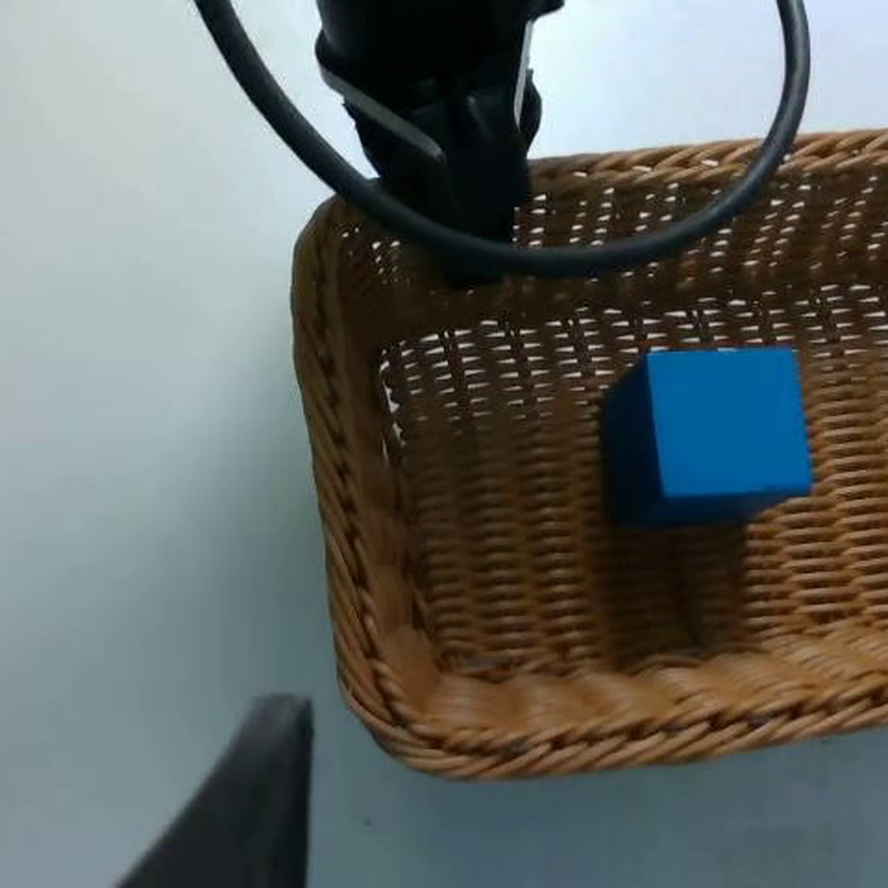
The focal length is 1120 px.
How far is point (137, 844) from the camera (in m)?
0.397
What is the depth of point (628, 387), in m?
0.409
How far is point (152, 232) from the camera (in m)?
0.472
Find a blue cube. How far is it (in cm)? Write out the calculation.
Pixel: (705, 437)
Edge pixels: (604, 446), (806, 421)
Size in pixels = √((806 - 604)² + (446 - 421)²) = 204 px
Real size ≈ 7.3 cm
Distance = focal length × real size / size in pixels = 1120 × 7.3 / 204 = 40.1 cm
